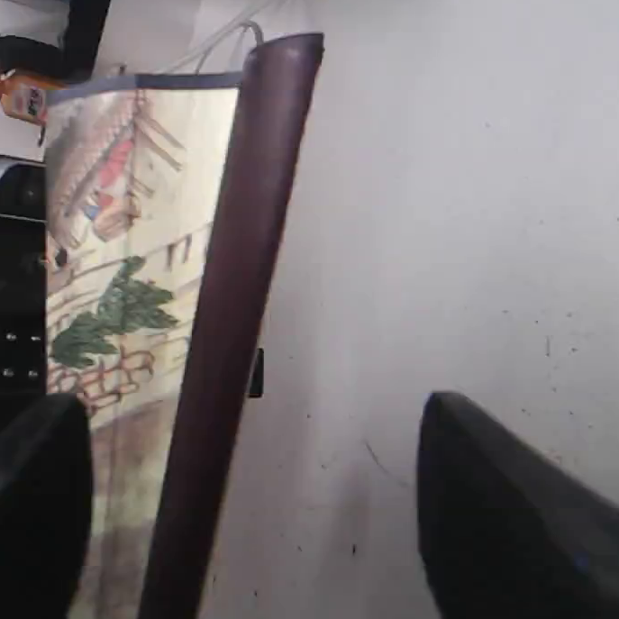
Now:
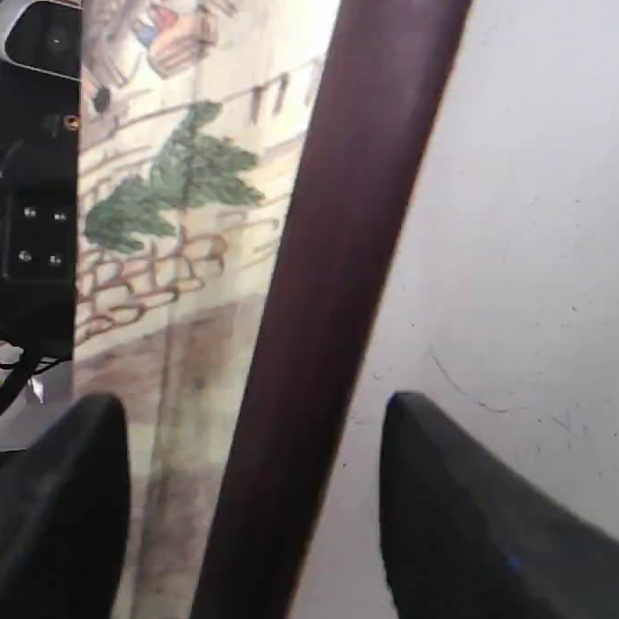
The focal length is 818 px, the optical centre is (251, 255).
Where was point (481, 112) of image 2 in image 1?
[396, 232]
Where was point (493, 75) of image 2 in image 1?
[403, 201]
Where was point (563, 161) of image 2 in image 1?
[455, 274]
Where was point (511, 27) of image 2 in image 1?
[415, 162]
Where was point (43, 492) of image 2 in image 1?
on the gripper
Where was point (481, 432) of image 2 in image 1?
[404, 510]
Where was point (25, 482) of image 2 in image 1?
on the gripper
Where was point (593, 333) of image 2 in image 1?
hidden
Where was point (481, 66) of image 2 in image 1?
[395, 193]
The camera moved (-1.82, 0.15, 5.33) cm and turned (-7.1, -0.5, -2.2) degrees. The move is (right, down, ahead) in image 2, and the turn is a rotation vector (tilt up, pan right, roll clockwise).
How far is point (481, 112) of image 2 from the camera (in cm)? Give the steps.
In image 1: (396, 232)
Lens distortion: small
With the camera's turn undone = (396, 232) rotated by (7.1, 0.5, 2.2) degrees = (408, 135)
Disparity in x = 408 - 481 = -73 px
Pixels from centre = 408 - 251 = 157 px
Depth = (focal length × move right - pixels from centre × move ahead) / disparity = (818 × (-1.82) - 157 × 5.33) / (-73) = (-1488.76 - 836.81) / (-73) = -2325.57 / (-73) = 31.9 cm
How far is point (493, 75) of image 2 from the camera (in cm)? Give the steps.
In image 1: (403, 201)
Lens distortion: small
With the camera's turn undone = (403, 201) rotated by (7.1, 0.5, 2.2) degrees = (417, 104)
Disparity in x = 417 - 493 = -76 px
Pixels from centre = 417 - 251 = 166 px
Depth = (focal length × move right - pixels from centre × move ahead) / disparity = (818 × (-1.82) - 166 × 5.33) / (-76) = (-1488.76 - 884.78) / (-76) = -2373.54 / (-76) = 31.2 cm
